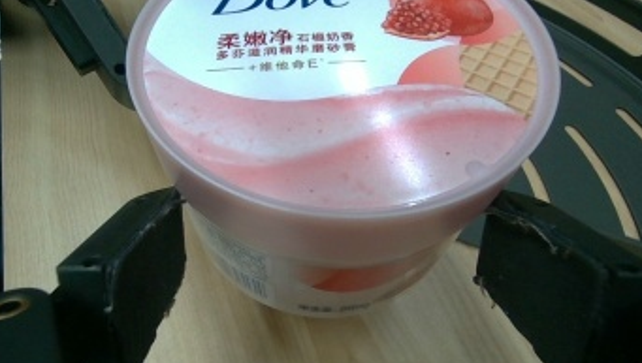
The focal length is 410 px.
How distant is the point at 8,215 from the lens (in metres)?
0.18

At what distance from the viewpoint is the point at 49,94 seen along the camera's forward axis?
230 millimetres

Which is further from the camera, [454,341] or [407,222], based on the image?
[454,341]

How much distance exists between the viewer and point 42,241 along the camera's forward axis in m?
0.18

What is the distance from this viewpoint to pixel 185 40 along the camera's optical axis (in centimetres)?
8.3

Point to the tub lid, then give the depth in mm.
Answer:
[345, 61], 82 mm

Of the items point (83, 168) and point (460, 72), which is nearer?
point (460, 72)

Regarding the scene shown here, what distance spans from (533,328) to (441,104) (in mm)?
46

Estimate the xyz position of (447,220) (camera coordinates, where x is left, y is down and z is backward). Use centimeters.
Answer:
(-2.2, 0.7, -7.4)

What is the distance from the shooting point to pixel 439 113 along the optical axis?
0.08 metres

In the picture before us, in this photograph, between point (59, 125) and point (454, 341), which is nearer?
point (454, 341)

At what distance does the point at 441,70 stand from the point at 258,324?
12.8 cm

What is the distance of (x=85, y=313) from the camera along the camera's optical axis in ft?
0.20

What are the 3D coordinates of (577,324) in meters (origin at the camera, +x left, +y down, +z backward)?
(-0.042, 0.024, -0.070)

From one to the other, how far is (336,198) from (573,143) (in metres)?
0.23

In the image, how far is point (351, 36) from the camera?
0.09 metres

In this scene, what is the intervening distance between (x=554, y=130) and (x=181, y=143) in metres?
0.24

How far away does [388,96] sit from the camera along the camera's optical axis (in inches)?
3.07
